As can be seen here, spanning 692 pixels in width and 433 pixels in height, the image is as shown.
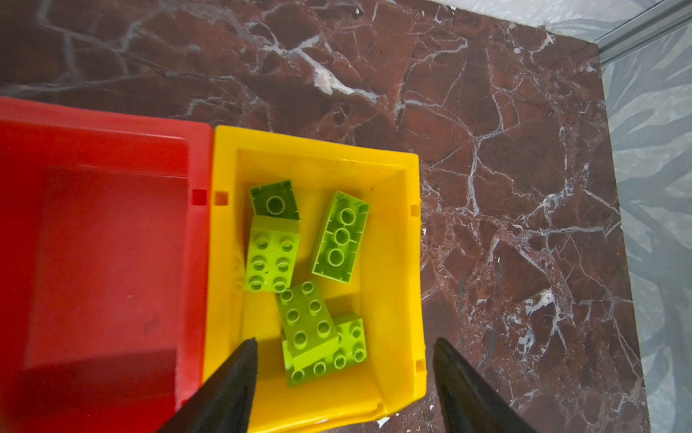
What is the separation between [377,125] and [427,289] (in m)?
0.160

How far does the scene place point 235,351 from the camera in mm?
84

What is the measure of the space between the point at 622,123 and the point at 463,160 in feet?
1.137

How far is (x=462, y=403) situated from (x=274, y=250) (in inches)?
4.98

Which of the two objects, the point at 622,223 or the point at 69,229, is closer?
the point at 69,229

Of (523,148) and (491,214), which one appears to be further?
(523,148)

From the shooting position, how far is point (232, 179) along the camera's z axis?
0.399 ft

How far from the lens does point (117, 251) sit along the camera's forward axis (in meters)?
0.166

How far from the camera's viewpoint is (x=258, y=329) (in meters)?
0.186

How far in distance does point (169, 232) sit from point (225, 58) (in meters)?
0.137

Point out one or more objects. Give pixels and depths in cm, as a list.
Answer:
- red bin (112, 244): 16.5 cm

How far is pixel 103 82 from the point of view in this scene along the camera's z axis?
173 mm

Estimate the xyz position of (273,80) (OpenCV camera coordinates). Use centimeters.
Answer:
(-6.2, -10.9, 21.0)

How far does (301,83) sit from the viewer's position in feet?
0.715

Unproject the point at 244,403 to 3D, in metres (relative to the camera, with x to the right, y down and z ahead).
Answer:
(-0.035, 0.061, 0.084)

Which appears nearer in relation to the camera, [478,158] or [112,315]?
[112,315]

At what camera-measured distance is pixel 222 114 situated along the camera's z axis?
0.195 m

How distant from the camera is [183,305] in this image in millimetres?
112
